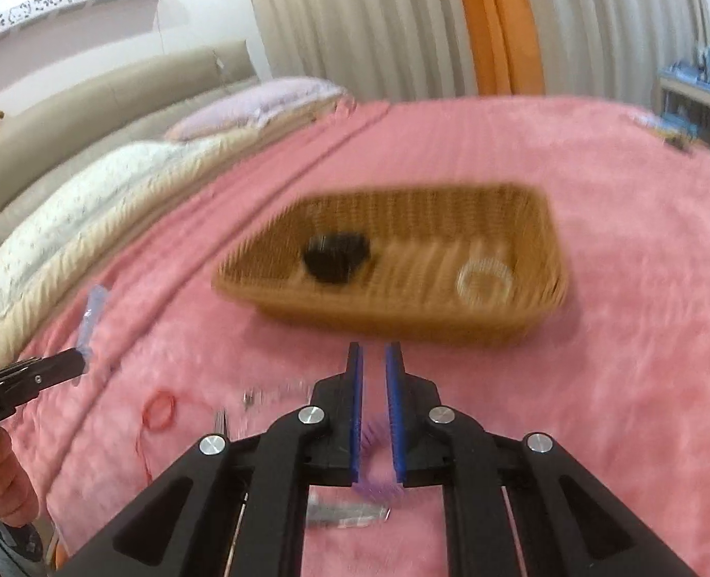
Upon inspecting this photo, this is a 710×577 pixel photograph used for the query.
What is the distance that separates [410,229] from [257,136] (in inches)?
27.21

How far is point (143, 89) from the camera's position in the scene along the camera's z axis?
895 mm

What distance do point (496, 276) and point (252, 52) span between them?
226.6 centimetres

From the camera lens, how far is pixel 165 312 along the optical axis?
36.5cm

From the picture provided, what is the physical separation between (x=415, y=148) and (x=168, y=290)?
1.790 ft

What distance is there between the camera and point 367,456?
17.6 cm

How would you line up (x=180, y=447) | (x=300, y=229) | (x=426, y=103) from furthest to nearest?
(x=426, y=103)
(x=300, y=229)
(x=180, y=447)

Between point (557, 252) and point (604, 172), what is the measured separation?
35.9cm

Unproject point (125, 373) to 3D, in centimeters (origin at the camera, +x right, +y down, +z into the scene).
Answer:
(-26.8, 10.0, 28.9)

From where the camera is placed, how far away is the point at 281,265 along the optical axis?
1.113 feet

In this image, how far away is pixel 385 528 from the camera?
0.14 m

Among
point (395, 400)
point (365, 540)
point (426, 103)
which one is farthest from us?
point (426, 103)

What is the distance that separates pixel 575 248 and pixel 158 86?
4.987 ft

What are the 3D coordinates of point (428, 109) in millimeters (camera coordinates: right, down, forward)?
(261, -657, 1013)

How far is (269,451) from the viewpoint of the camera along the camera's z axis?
0.06 meters

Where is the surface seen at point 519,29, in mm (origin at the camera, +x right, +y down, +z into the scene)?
(905, -1463, 1160)

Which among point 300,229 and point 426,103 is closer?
point 300,229

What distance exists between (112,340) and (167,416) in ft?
0.57

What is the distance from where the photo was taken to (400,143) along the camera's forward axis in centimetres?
68.3

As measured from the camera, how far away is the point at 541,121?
651 mm

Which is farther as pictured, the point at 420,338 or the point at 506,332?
the point at 420,338

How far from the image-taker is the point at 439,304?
17.8cm

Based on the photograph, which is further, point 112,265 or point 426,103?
point 426,103
